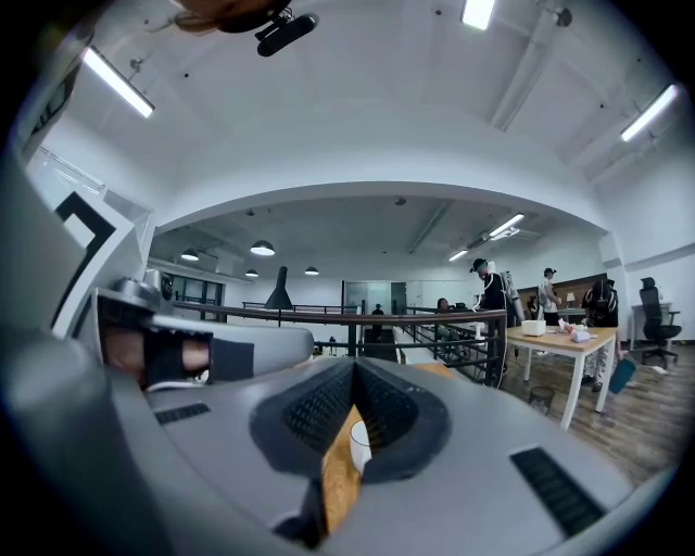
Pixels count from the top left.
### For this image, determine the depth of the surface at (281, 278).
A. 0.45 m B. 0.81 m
B. 0.81 m

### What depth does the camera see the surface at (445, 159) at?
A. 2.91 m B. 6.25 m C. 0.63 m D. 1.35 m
D. 1.35 m

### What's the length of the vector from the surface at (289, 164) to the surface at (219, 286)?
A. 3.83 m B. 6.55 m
B. 6.55 m

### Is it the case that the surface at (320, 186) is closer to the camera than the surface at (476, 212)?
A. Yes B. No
A. Yes

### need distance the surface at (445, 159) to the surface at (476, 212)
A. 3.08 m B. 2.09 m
A. 3.08 m

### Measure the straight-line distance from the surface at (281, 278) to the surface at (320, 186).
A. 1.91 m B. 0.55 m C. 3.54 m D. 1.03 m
D. 1.03 m

